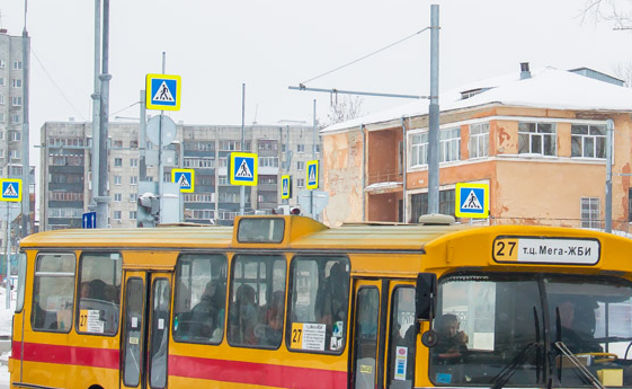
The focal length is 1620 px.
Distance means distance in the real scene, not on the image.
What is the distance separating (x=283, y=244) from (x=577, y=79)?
66.4 metres

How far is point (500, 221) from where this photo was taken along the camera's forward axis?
7097 cm

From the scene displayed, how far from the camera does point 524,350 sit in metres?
11.7

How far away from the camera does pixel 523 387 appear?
1162 centimetres

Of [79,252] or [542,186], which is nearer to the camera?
[79,252]

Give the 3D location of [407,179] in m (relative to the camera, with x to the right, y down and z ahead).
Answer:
(4.39, -0.71, 78.01)

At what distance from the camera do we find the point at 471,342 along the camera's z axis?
11.7 m

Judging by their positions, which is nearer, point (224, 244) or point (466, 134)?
point (224, 244)

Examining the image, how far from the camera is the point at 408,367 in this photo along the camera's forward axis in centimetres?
1164

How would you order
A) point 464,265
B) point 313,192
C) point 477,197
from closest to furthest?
point 464,265
point 477,197
point 313,192

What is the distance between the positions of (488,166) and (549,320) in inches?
2385

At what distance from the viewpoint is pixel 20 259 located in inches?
724

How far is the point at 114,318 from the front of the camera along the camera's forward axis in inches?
623

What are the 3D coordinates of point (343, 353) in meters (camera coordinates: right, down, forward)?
(0.21, 1.21, 12.38)

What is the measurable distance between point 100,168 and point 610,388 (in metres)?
22.6

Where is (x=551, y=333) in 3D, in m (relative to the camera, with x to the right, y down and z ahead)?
(1.72, 1.01, 11.76)

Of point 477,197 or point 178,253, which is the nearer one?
point 178,253

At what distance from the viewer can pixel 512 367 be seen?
1163 centimetres

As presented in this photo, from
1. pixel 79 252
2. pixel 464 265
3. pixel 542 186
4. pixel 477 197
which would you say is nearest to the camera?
pixel 464 265

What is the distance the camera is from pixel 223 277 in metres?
14.2

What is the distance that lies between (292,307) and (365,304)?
1.08 metres

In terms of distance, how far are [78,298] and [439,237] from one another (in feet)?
19.3

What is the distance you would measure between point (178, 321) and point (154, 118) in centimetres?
1441
